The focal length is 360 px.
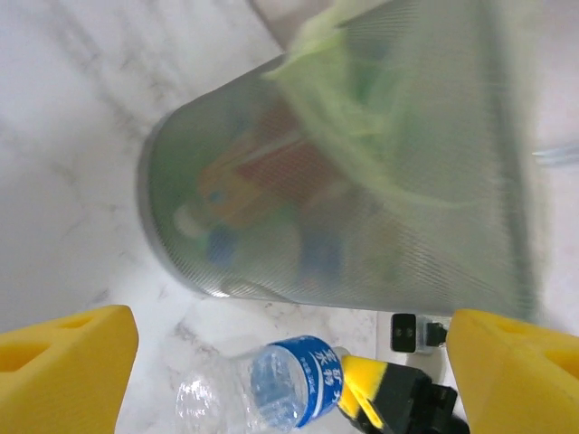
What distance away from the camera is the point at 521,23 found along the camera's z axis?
0.456 feet

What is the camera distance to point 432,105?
0.522 ft

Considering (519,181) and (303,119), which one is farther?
(303,119)

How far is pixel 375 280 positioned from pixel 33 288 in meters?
0.229

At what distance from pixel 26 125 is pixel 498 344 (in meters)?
0.299

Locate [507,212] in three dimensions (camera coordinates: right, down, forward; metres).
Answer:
(0.095, -0.001, 0.152)

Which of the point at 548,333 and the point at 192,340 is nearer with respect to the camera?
the point at 548,333

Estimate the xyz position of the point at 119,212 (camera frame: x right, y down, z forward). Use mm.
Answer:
(-142, -2, 298)

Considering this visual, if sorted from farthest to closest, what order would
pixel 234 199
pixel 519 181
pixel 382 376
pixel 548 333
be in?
pixel 382 376
pixel 234 199
pixel 519 181
pixel 548 333

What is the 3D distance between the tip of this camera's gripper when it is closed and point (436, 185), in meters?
0.104

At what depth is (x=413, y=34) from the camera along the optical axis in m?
0.160

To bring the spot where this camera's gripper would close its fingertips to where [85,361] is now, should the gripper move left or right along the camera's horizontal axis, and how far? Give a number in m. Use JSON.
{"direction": "left", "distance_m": 0.044}

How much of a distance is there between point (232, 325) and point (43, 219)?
0.728 feet

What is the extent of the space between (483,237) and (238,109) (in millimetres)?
184

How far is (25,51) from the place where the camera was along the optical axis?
25.0 centimetres

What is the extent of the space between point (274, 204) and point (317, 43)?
0.329 feet

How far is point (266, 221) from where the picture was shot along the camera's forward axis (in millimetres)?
239

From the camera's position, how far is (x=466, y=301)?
194 mm

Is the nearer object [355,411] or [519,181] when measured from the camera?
[519,181]

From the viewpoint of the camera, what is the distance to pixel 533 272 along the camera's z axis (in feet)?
0.533

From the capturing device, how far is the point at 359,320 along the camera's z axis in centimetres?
71.0

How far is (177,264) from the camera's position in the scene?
317mm

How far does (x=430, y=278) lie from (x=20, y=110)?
0.290m

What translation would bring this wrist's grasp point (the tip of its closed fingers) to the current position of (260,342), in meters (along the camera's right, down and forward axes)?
(-0.036, 0.127, 0.342)

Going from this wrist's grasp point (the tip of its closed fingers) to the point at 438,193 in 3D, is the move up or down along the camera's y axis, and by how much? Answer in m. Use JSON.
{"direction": "up", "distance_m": 0.040}

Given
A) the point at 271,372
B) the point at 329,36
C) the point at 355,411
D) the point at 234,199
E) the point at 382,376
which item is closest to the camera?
the point at 329,36

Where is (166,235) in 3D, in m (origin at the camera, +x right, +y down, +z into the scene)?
(-0.103, 0.017, 0.301)
